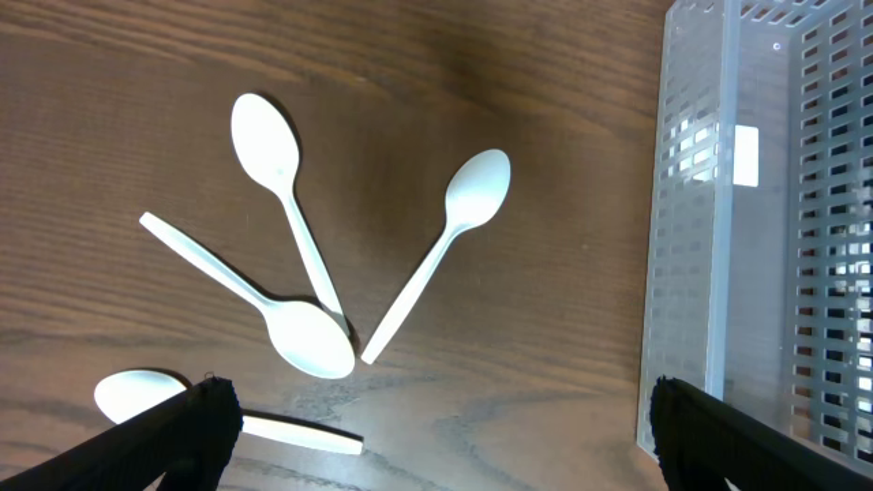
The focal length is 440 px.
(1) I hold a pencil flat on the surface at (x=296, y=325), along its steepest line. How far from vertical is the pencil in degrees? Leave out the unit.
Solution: 84
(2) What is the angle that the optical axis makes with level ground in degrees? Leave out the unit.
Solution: 83
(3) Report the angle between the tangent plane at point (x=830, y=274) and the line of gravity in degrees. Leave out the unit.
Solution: 3
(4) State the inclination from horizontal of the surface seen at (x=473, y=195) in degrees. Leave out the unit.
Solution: 1
